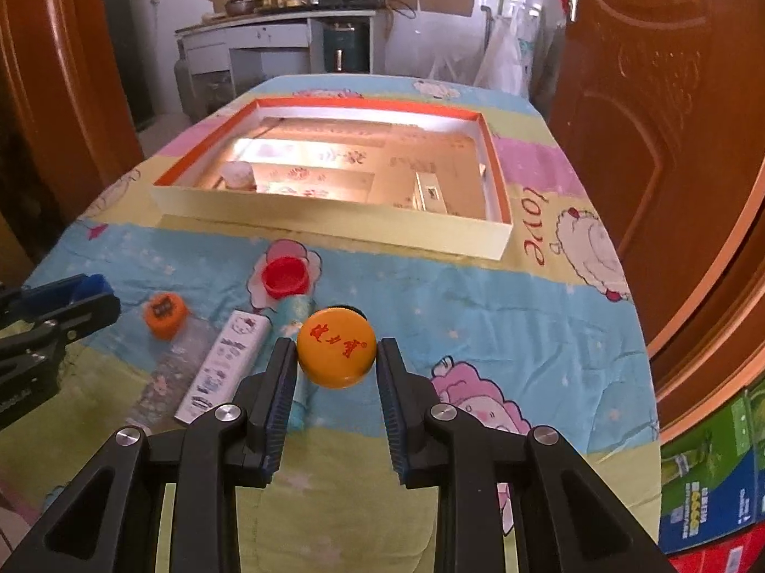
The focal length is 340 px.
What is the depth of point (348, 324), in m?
0.123
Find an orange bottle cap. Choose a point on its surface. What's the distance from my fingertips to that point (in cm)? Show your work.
Where the fingertips would meet: at (342, 353), depth ≈ 12.9 cm
Orange bottle cap: at (337, 341), depth ≈ 11.8 cm
Ahead = object depth − fingertip depth = 11.8 − 12.9 = -1.1 cm
Right of the fingertips ≈ -0.2 cm
Down from the fingertips ≈ -0.8 cm
Total distance = √(ahead² + right² + down²) = √((-1.1)² + (-0.2)² + (-0.8)²) = 1.4 cm
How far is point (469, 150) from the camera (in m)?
0.341
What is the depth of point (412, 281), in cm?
21.9
